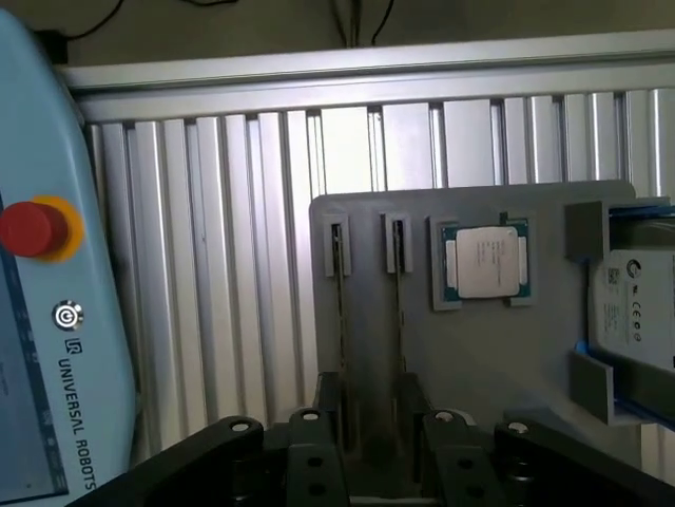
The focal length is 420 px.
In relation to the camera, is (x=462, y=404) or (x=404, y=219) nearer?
(x=404, y=219)

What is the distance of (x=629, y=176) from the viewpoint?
0.270 meters

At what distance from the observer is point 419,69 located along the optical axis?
27.0 cm

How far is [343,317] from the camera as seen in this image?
263 mm

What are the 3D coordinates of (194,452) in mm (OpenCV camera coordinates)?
(-30, 41, 87)

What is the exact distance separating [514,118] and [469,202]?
64 millimetres

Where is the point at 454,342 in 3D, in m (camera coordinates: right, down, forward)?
(0.075, 0.054, 0.264)

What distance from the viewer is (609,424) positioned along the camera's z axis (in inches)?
8.99

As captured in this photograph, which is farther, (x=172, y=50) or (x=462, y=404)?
(x=172, y=50)

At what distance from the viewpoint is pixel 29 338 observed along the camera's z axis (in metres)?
0.237

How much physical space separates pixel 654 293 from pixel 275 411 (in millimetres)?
228

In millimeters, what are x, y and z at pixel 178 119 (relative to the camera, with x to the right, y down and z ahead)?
(-104, -91, 271)

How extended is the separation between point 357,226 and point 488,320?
103mm

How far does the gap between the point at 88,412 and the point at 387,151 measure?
0.240 metres

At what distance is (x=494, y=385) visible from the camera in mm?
265

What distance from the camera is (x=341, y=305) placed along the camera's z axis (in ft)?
0.860

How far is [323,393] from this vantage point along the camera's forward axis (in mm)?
128

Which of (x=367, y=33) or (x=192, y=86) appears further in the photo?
(x=367, y=33)

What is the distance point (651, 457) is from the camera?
0.903ft

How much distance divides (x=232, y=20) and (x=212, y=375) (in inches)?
43.90

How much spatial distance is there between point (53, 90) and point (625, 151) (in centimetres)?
35.3
